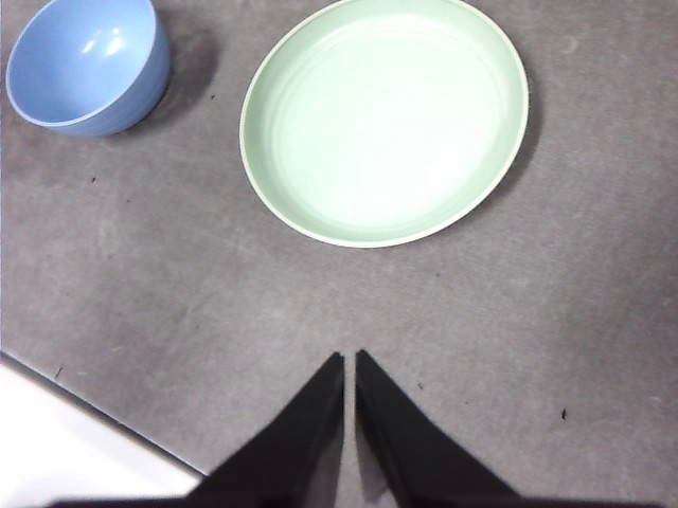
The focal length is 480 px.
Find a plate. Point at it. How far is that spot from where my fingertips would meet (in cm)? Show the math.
Where the fingertips would meet: pixel (351, 367), depth ≈ 12.3 cm
Plate: pixel (384, 119), depth ≈ 35.9 cm
Forward = object depth − fingertip depth = 35.9 − 12.3 = 23.6 cm
Right of the fingertips ≈ 2.6 cm
Down from the fingertips ≈ -13.0 cm
Distance = √(forward² + right² + down²) = √(23.6² + 2.6² + (-13.0)²) = 27.1 cm
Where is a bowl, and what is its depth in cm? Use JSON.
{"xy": [90, 64], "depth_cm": 43.2}
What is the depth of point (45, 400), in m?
0.354
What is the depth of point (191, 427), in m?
0.324
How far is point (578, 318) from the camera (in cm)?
28.8
